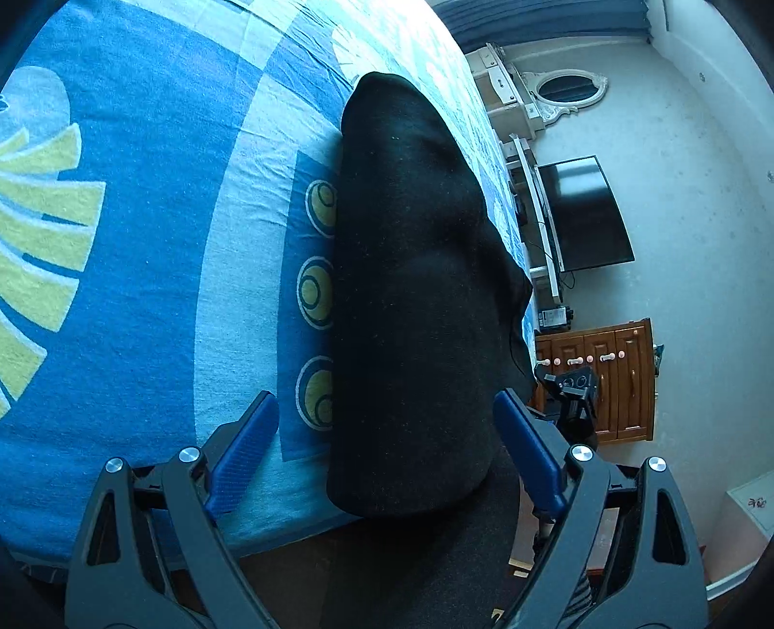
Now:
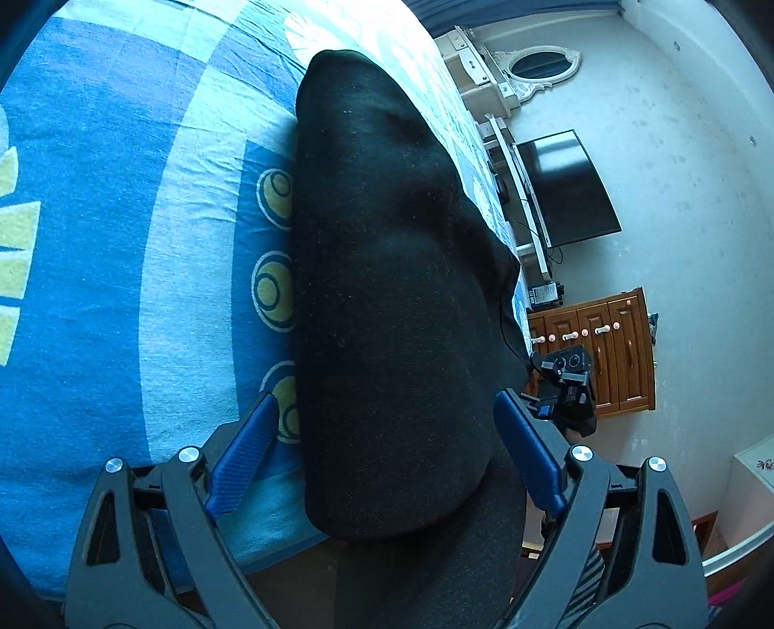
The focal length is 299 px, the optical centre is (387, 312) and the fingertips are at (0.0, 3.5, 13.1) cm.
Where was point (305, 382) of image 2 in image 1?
[339, 375]
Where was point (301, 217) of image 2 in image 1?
[345, 229]
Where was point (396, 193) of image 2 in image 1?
[432, 217]
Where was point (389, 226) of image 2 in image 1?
[424, 247]
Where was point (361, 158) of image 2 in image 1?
[405, 183]
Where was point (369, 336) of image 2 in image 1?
[399, 340]
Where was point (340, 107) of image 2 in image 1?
[387, 132]
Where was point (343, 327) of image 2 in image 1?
[383, 331]
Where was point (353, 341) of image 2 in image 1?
[385, 343]
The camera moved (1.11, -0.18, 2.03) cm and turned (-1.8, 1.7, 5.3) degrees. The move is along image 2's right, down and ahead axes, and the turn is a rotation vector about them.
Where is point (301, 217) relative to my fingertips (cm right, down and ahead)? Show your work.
Match in image 1: (345, 229)
Lens distortion: too large to triangulate
Estimated depth ≈ 12.7 cm
Right of the camera ≈ -3.9 cm
Down from the camera ≈ -4.3 cm
From the fingertips = (right, down, depth) − fingertips = (-3.9, -4.3, 12.7) − (0.0, 3.5, 13.1) = (-3.9, -7.8, -0.4) cm
Is that point where the fingertips would close? no
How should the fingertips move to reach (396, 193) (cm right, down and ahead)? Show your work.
Match in image 1: (432, 217)
Lens distortion: too large to triangulate
Estimated depth ≈ 13.4 cm
Right of the camera ≈ 0.5 cm
Down from the camera ≈ -5.7 cm
From the fingertips = (right, down, depth) − fingertips = (0.5, -5.7, 13.4) − (0.0, 3.5, 13.1) = (0.5, -9.2, 0.3) cm
Is that point where the fingertips would close? no
